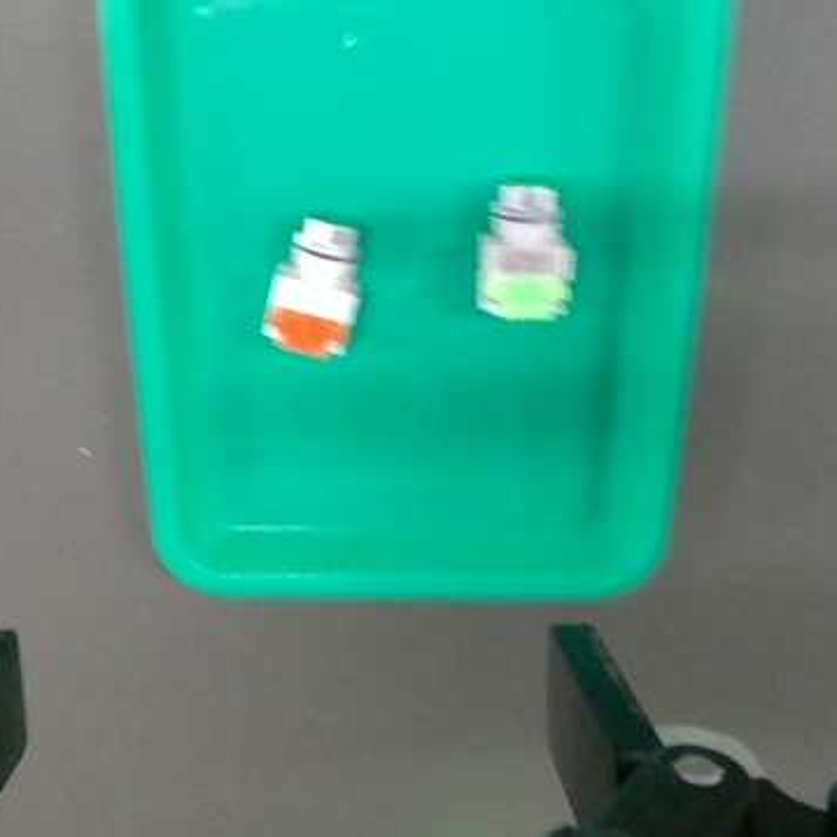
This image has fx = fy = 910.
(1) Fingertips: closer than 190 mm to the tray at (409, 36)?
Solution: No.
